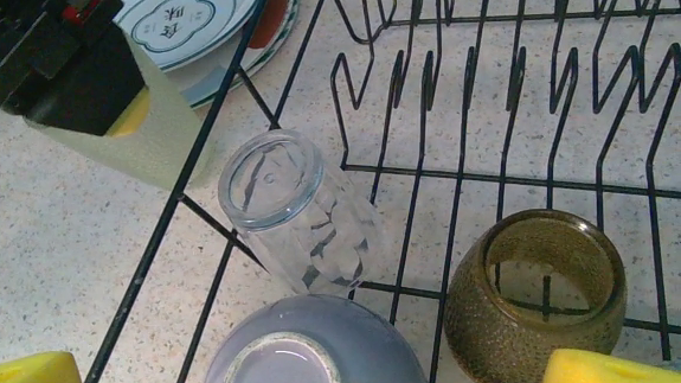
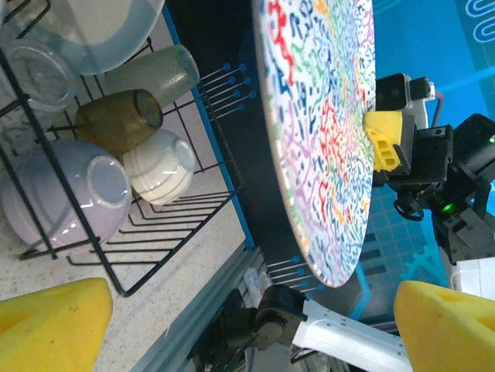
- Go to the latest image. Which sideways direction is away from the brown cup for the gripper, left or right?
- right
